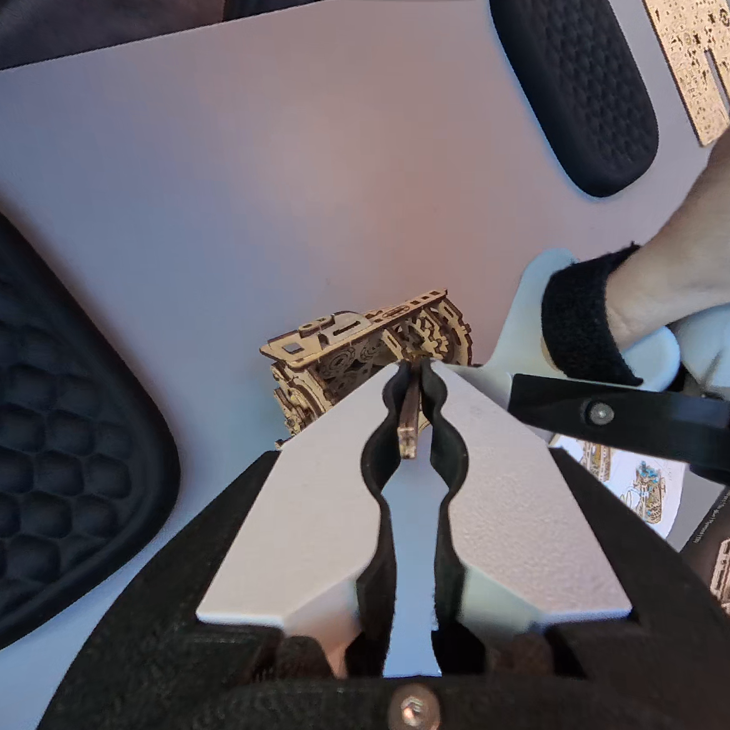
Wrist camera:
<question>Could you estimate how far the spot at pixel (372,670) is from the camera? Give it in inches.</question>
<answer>About 9.0 in from the camera.</answer>
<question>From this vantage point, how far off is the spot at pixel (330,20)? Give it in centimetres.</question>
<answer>Around 29.0 cm.</answer>
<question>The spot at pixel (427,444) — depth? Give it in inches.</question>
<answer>Depth: 10.6 in.</answer>
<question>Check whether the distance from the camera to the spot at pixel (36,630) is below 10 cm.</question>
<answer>no</answer>
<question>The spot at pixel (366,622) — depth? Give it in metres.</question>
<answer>0.072 m or so.</answer>
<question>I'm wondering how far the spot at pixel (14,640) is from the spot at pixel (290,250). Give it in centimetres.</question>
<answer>Best guess: 20.6 cm.</answer>
